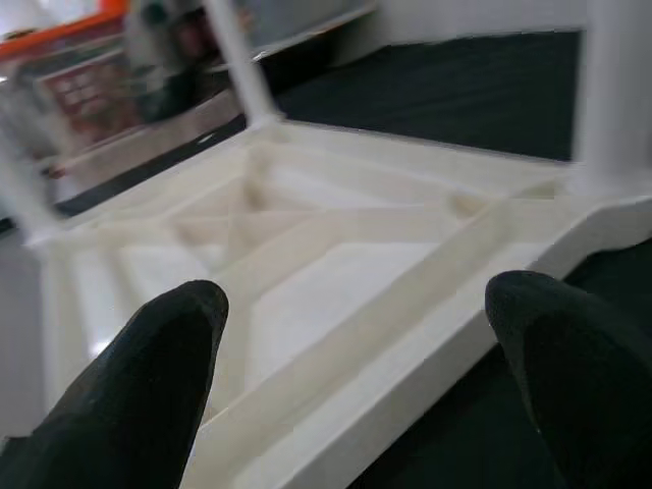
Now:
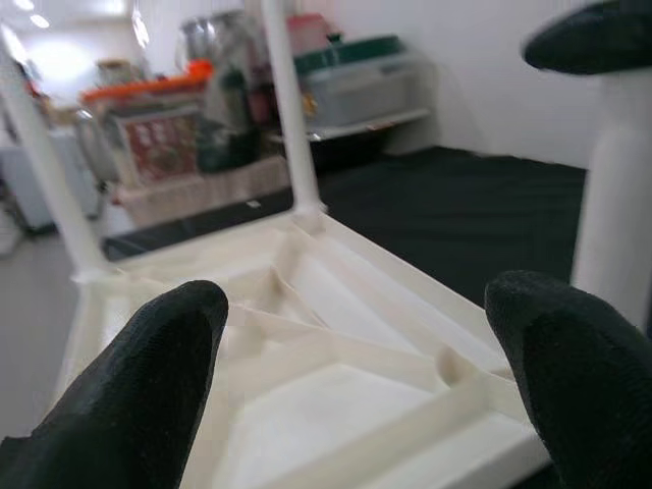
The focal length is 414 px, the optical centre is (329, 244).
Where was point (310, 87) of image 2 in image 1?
[244, 0]
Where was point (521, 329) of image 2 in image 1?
on the gripper
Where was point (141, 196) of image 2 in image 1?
[84, 160]
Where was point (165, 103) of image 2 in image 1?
[83, 50]
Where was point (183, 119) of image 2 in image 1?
[109, 66]
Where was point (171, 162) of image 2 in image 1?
[108, 118]
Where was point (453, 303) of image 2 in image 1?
[447, 158]
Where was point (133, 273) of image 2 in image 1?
[94, 221]
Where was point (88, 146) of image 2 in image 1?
[9, 118]
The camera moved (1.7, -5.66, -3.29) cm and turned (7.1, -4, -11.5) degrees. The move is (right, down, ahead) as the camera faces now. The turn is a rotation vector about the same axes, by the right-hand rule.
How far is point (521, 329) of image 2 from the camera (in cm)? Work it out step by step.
Match in image 1: it moves with the camera, so can't triangulate
Depth by eye ≈ 8.6 cm
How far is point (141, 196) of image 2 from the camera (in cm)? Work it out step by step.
Match in image 1: (84, 160)
Lens distortion: small
Corrected for the turn = (84, 160) rotated by (-7.1, 4, 11.5) degrees = (142, 173)
Parallax in y = 173 − 196 = -23 px
Pixels from centre = 173 − 244 = -71 px
Depth = (focal length × move down − pixels from centre × move ahead) / parallax = (414 × (-5.66) − (-71) × (-3.29)) / (-23) = (-2343.24 − 233.59) / (-23) = -2576.83 / (-23) = 112.0 cm
